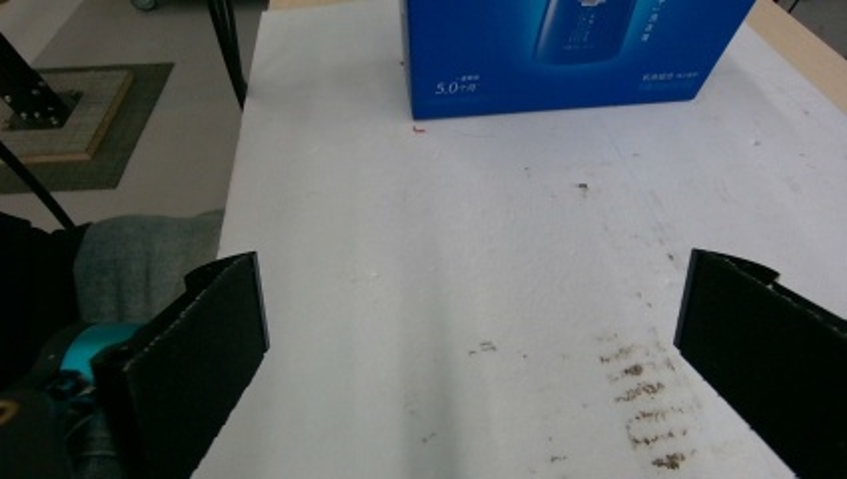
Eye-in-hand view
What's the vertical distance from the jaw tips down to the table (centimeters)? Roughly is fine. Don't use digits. Fourteen centimetres
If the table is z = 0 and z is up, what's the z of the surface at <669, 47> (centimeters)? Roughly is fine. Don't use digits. Five centimetres
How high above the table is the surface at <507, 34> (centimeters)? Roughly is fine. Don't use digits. Seven centimetres
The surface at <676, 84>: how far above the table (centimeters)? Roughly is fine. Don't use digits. Two centimetres
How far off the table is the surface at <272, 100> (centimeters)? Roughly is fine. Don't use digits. Zero centimetres
